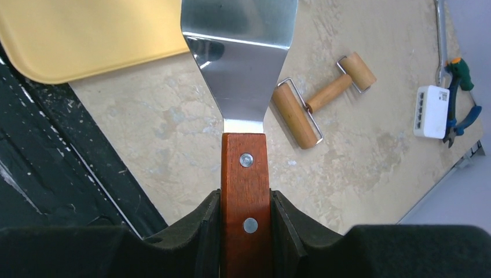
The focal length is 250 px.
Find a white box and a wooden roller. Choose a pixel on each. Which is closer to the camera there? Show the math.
White box: at (433, 95), depth ≈ 50.0 cm
Wooden roller: at (292, 112), depth ≈ 37.2 cm
Depths: 37.2 < 50.0
Closer to the camera: wooden roller
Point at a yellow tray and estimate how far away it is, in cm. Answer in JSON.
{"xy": [70, 40], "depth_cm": 28.5}
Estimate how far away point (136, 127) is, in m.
0.320
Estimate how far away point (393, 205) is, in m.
0.506
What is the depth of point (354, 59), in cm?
40.8
